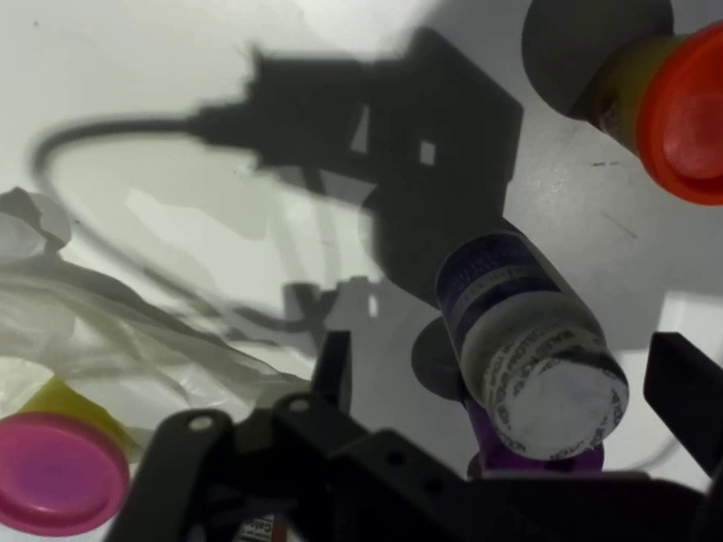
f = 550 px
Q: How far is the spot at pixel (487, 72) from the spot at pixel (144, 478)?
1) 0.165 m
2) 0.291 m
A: 1)
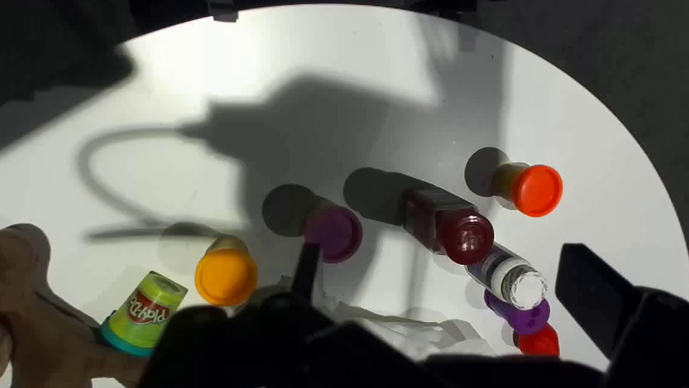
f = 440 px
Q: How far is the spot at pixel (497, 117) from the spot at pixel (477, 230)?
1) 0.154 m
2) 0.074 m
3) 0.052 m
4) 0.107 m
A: 1)
